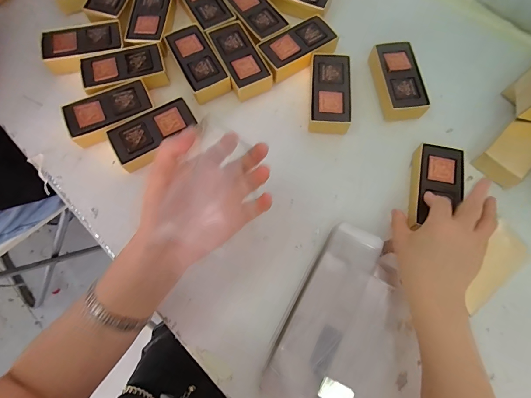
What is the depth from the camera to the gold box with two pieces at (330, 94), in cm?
45.1
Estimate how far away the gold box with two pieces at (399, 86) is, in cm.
45.6
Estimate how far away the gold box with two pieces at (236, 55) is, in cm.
46.4
